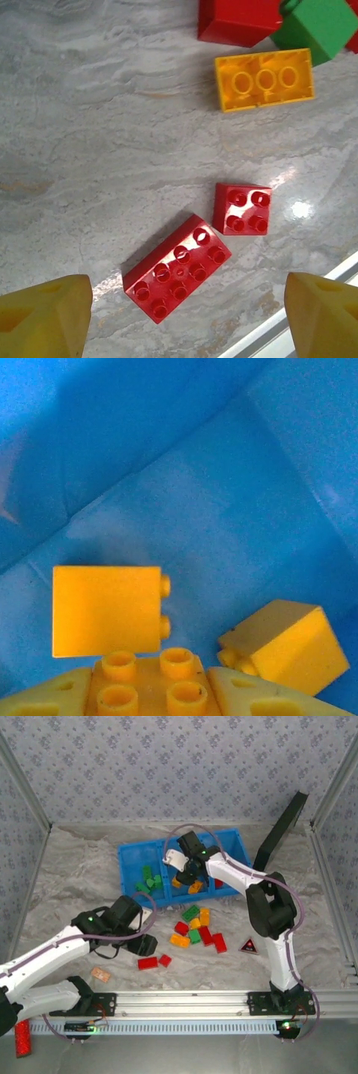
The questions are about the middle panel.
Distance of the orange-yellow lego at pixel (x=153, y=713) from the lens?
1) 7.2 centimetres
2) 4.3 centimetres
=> 1
